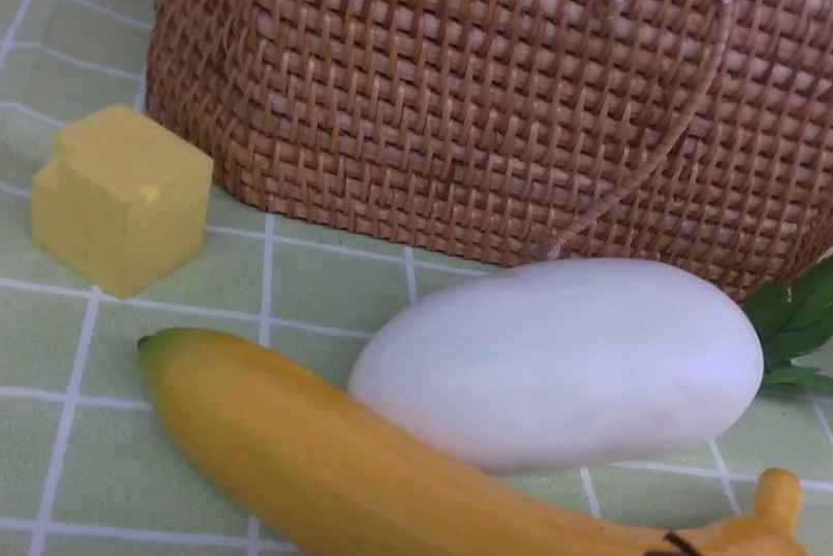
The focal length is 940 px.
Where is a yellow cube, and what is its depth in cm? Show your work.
Location: (121, 188)
Opposite edges: (52, 157), (200, 250)
Size in pixels = sqrt((200 - 52)**2 + (250 - 157)**2) = 175 px
Real size ~ 5.3 cm
Distance = focal length * real size / size in pixels = 940 * 5.3 / 175 = 28.5 cm
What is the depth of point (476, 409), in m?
0.25
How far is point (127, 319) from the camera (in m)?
0.28
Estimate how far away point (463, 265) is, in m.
0.34
